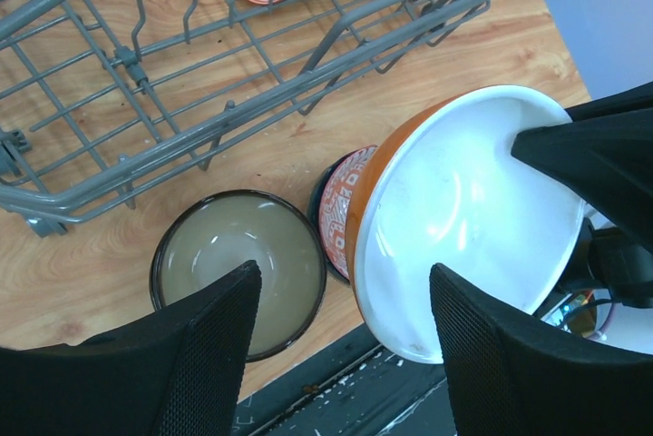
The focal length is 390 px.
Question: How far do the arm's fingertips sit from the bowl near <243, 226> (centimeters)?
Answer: about 15 cm

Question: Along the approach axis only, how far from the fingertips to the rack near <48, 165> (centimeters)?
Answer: about 14 cm

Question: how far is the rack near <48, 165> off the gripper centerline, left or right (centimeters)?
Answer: left 23 cm

